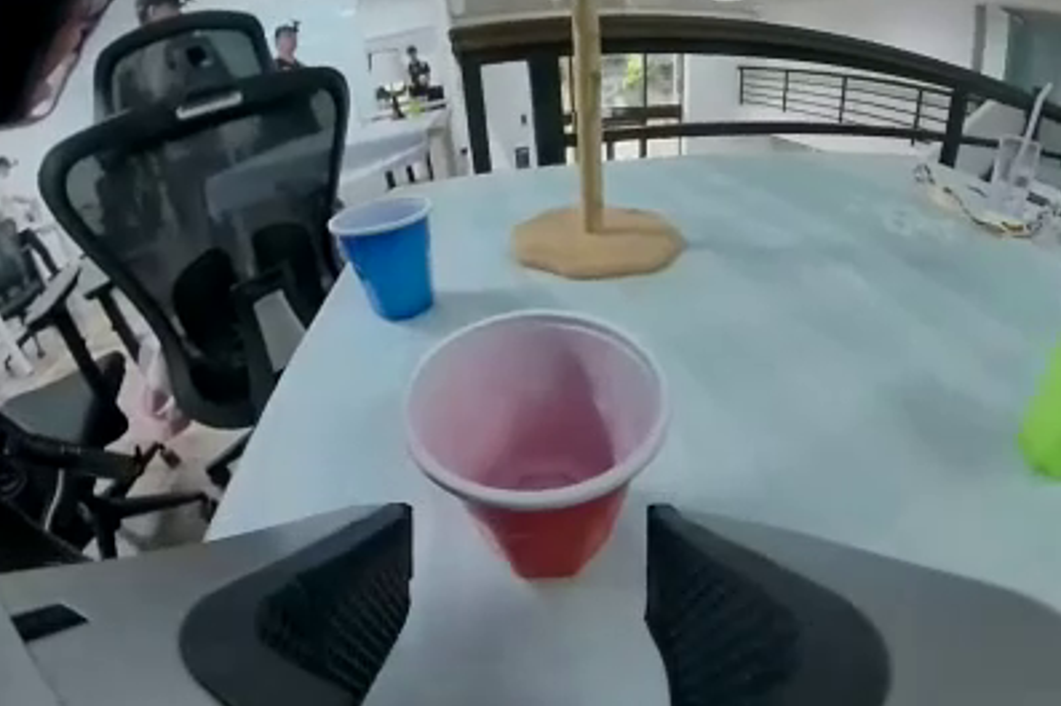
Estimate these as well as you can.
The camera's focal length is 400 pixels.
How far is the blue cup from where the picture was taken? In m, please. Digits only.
0.262
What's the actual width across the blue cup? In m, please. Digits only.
0.057
